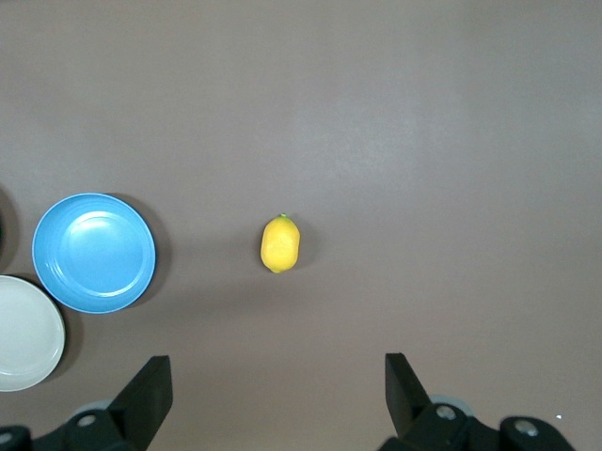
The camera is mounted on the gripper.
Given the blue plate at x=92, y=249 and the lemon, the object that is smaller in reality is the lemon.
In the image, the lemon is, relative to the blue plate at x=92, y=249, on the right.
